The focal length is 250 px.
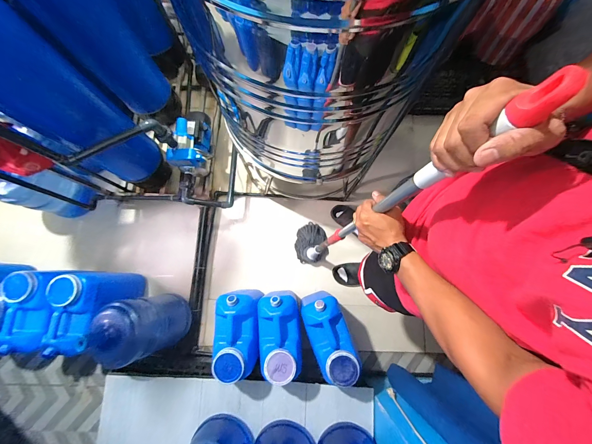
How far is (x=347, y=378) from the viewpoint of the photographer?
2.990 feet

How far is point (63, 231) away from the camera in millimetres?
1358

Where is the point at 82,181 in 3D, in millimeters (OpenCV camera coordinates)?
(-999, -188, 1169)

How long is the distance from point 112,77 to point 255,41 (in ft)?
3.33

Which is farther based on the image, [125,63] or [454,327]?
[125,63]

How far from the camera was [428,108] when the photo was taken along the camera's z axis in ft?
5.12

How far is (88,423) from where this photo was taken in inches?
47.72

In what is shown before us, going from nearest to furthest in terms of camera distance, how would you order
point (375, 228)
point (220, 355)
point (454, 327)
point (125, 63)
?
point (454, 327) → point (375, 228) → point (220, 355) → point (125, 63)

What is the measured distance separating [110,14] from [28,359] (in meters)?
1.67

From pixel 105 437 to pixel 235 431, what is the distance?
57.3 centimetres

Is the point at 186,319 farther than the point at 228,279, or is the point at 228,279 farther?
the point at 228,279

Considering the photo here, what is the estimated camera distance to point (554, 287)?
22.1cm

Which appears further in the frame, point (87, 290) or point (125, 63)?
point (125, 63)

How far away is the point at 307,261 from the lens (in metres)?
1.36

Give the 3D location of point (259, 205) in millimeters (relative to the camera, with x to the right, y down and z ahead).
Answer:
(-223, -102, 1508)

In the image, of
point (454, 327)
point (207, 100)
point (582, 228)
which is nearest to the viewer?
point (582, 228)

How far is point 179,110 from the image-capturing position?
1.51m

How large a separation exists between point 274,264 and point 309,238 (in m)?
0.30

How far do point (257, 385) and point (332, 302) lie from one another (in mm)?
532

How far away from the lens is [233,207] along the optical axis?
4.859ft

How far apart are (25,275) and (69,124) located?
63.4 centimetres

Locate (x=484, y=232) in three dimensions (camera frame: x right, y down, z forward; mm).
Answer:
(247, 13, 327)

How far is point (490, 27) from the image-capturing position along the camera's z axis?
1313 mm
